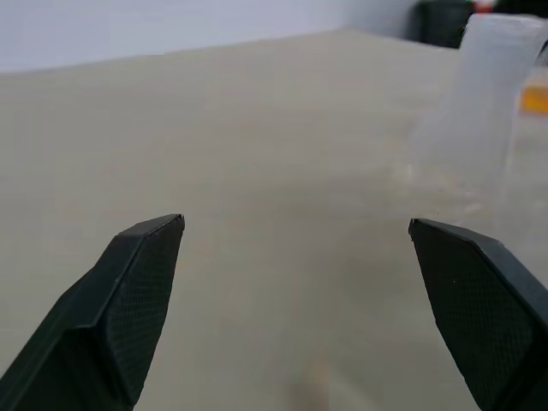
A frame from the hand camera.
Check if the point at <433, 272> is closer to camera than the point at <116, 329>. no
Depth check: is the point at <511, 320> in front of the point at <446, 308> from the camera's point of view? yes
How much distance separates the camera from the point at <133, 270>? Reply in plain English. About 2.6 inches.
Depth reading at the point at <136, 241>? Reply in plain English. That's 2.8 inches.
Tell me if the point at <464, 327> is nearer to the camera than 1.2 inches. no
